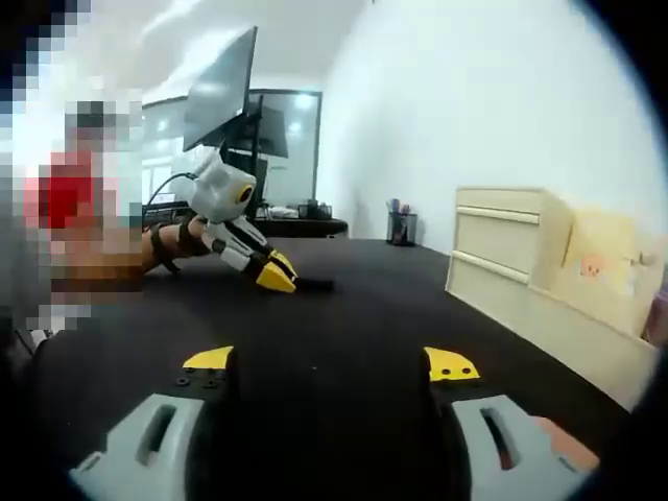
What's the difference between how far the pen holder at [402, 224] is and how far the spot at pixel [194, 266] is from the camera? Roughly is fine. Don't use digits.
Thirty-one centimetres.
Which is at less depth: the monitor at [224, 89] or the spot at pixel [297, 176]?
The monitor at [224, 89].
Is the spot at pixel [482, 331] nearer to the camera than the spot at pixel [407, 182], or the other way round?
The spot at pixel [482, 331].
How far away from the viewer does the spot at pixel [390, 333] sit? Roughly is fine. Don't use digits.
Eighteen centimetres.
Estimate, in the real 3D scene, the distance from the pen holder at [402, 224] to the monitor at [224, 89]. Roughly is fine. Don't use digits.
Seventy-four centimetres.
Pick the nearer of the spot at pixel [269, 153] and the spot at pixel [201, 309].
The spot at pixel [201, 309].
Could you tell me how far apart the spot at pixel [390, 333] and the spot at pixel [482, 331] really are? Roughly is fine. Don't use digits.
Ten centimetres.
